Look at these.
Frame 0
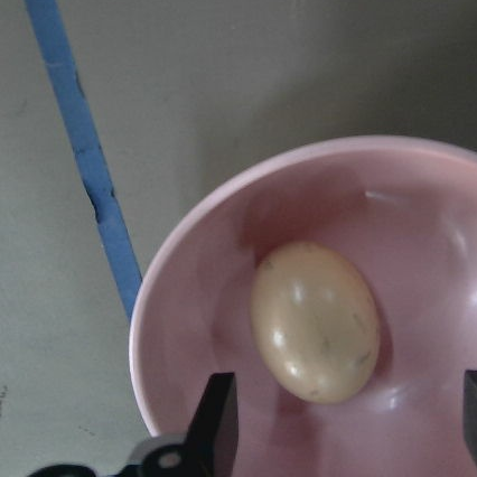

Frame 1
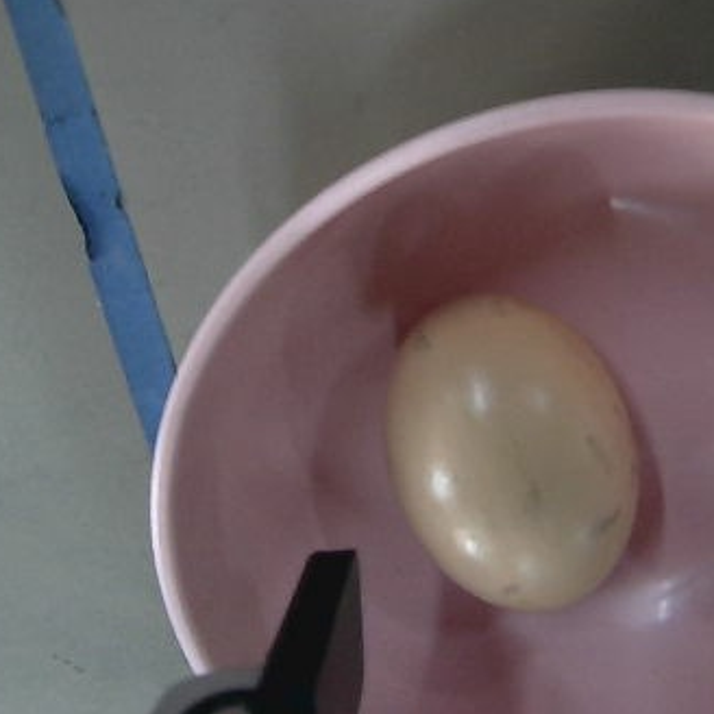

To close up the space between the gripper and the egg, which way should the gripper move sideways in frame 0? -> Left
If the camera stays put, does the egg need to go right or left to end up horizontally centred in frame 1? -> Left
